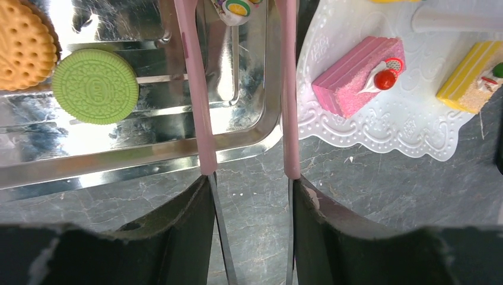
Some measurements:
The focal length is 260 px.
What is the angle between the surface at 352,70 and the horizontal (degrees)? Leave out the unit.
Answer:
90
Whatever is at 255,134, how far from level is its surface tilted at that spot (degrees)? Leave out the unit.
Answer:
35
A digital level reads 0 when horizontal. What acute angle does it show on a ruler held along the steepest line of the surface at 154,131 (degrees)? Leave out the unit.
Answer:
1
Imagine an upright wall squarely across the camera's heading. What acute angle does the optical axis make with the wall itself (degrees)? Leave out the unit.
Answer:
33
